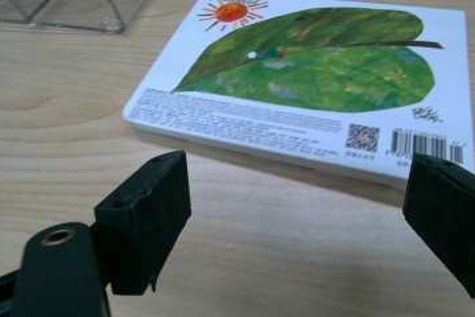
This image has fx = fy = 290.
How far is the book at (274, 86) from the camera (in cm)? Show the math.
Actual span: about 17.9 cm
Opposite edges: (146, 76), (470, 102)
Span in the image = sqrt((470 - 146)^2 + (102 - 76)^2) = 325 px
Depth = focal length * actual span / span in the image = 290 * 17.9 / 325 = 16.0 cm
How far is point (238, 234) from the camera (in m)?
0.133
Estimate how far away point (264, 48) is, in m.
0.175
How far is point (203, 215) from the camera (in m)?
0.138
